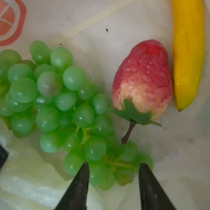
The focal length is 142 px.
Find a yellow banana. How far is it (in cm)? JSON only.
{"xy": [187, 40], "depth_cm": 12.4}
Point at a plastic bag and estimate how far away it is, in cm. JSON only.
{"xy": [90, 11], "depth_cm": 16.7}
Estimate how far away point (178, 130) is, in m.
0.143
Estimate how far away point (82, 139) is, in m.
0.127
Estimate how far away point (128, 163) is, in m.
0.130
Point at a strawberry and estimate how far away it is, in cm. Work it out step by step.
Pixel: (142, 81)
Endpoints: (112, 95), (172, 86)
Size in pixels = √((172 − 112)² + (95 − 86)²) = 61 px
Actual size ≈ 5.1 cm
Depth = focal length × actual size / size in pixels = 142 × 5.1 / 61 = 11.9 cm
